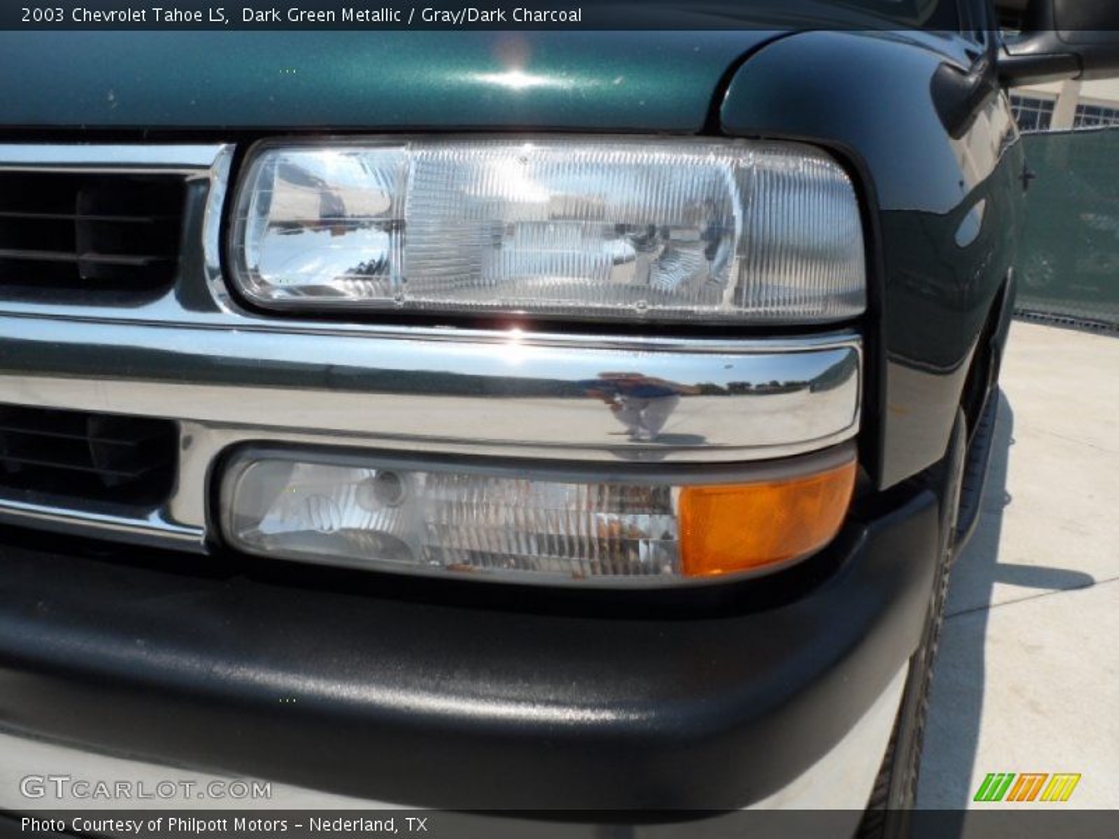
Roughly how long would you say the clear headlight housing is in meters? A rough figure will do. Reply in plain English.
In the real world, the longest dimension of the clear headlight housing is about 0.43 meters.
Estimate the actual length of the headlight lens located at 529,518. Measure in meters. A rough figure will do. Reply in plain English.
The estimated length of the headlight lens located at 529,518 is 0.44 meters.
